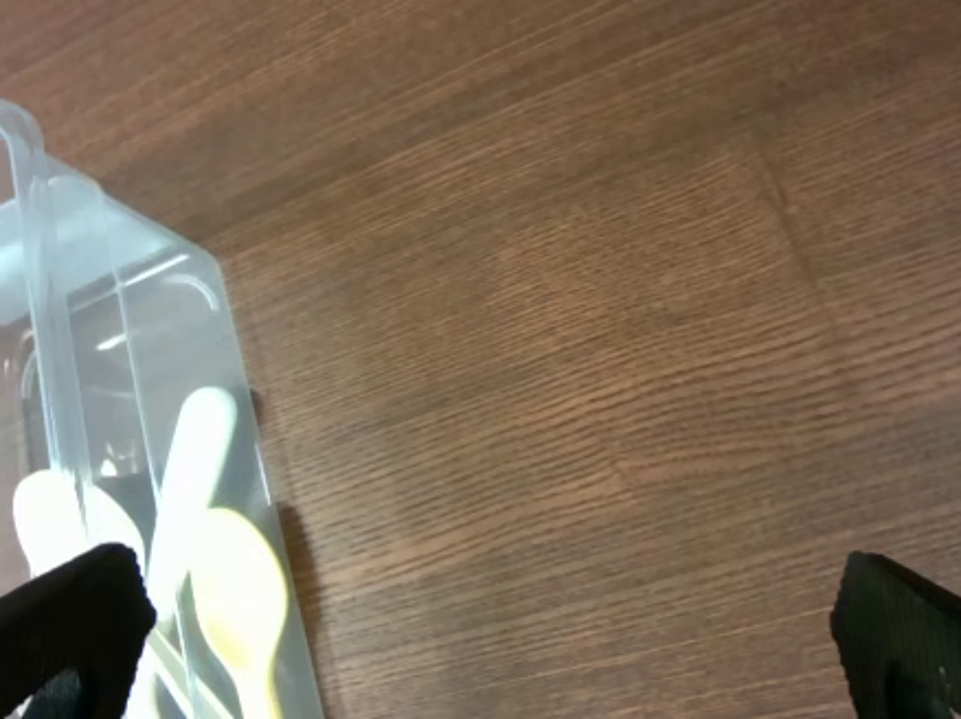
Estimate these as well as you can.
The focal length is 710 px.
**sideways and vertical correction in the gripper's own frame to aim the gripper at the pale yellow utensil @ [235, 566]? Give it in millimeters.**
Left: 85 millimeters, down: 101 millimeters.

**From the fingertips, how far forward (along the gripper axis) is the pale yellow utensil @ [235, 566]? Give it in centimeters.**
10.9 centimeters.

